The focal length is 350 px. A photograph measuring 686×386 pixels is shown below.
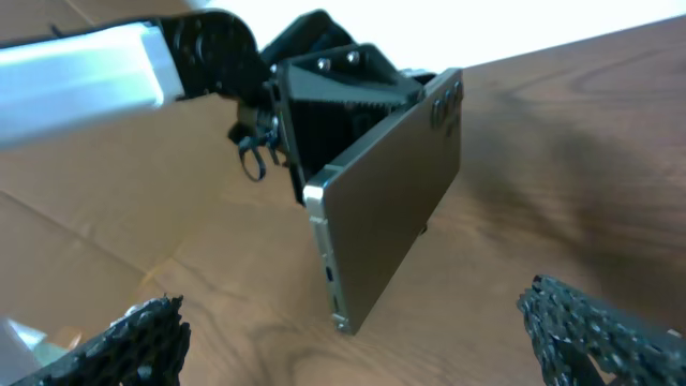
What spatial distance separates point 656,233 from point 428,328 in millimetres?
215

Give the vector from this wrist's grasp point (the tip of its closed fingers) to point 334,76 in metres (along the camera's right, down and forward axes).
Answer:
(-0.002, -0.098, 0.096)

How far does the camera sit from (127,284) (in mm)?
816

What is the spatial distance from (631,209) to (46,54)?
46.5 centimetres

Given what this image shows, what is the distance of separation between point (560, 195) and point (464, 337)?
0.18 meters

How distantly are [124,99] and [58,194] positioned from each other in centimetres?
66.7

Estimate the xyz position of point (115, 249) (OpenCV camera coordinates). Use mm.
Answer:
(-517, 133, 795)

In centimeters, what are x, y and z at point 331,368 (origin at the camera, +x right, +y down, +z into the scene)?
(-0.9, 20.0, 39.2)

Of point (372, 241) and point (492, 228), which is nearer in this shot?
point (372, 241)

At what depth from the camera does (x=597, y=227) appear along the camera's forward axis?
319 mm

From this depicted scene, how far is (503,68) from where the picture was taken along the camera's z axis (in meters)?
0.57

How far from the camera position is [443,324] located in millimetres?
348

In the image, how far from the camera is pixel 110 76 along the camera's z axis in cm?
22.3

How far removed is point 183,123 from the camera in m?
0.88

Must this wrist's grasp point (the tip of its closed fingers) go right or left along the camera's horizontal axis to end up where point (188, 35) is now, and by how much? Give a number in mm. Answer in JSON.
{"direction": "left", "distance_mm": 103}

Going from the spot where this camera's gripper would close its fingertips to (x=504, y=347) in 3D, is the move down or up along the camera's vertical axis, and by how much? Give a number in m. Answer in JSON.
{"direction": "down", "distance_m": 0.102}

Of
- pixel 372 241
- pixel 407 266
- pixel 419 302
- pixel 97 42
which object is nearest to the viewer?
pixel 372 241

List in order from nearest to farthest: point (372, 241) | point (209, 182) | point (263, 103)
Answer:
point (372, 241) → point (263, 103) → point (209, 182)

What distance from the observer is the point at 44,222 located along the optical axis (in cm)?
70.9

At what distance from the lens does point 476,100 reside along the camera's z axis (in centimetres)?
55.3

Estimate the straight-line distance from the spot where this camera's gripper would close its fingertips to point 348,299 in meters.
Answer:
0.05

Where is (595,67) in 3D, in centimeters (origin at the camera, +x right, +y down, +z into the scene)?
(33.5, -16.3, 45.1)

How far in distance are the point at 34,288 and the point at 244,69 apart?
0.77m

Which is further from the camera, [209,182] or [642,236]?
[209,182]

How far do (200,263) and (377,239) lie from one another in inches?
27.02

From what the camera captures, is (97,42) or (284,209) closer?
(97,42)

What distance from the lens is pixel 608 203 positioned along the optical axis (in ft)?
1.08
